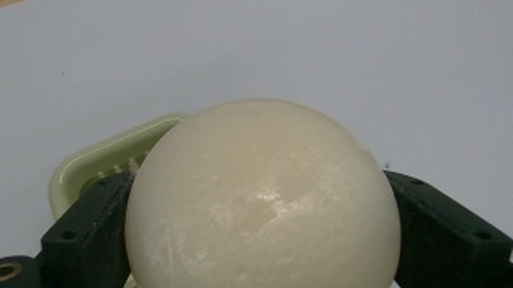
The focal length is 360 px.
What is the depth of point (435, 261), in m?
0.076
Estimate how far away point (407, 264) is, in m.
0.085
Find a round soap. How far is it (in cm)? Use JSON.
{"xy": [263, 223], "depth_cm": 7.2}
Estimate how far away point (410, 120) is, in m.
0.218
